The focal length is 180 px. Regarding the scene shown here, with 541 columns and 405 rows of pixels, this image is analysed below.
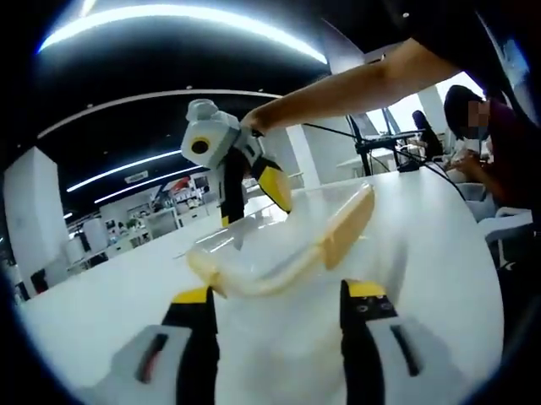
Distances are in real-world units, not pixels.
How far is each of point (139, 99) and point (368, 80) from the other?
3.072 metres

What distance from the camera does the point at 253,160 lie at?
0.710 feet

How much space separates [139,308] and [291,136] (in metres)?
4.810

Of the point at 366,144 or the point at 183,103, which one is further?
the point at 183,103

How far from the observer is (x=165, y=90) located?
2.091 m

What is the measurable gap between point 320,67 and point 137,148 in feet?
15.320

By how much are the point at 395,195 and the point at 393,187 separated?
0.072 m

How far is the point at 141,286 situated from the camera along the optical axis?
277 mm

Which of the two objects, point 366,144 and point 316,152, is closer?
point 366,144

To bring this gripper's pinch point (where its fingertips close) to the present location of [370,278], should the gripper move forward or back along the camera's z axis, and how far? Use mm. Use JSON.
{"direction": "forward", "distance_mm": 22}

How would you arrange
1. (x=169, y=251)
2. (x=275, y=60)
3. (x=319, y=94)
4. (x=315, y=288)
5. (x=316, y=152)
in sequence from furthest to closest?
(x=316, y=152)
(x=275, y=60)
(x=169, y=251)
(x=319, y=94)
(x=315, y=288)

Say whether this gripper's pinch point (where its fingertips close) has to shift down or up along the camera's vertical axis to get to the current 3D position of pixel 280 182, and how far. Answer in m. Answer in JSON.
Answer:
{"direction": "up", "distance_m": 0.072}

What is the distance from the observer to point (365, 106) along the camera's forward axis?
237 mm

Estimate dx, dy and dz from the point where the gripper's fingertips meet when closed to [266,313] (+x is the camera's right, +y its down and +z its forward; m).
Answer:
(-0.005, 0.058, 0.027)

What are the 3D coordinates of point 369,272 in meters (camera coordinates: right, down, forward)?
(0.098, 0.072, 0.156)

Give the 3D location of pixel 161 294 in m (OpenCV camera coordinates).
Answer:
(-0.193, 0.158, 0.231)

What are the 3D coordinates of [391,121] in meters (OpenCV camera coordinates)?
(1.025, -0.714, 1.206)

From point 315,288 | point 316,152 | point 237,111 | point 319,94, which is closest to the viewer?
point 315,288

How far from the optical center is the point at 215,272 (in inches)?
4.12

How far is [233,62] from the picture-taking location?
2211 millimetres

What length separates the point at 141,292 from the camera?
24.8cm

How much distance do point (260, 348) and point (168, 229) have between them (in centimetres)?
224.6

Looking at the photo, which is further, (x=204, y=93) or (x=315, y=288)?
(x=204, y=93)

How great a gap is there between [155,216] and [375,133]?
7.518ft

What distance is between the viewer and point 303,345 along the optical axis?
0.328 ft

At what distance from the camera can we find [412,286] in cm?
10.7

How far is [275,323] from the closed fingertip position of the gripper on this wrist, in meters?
0.058
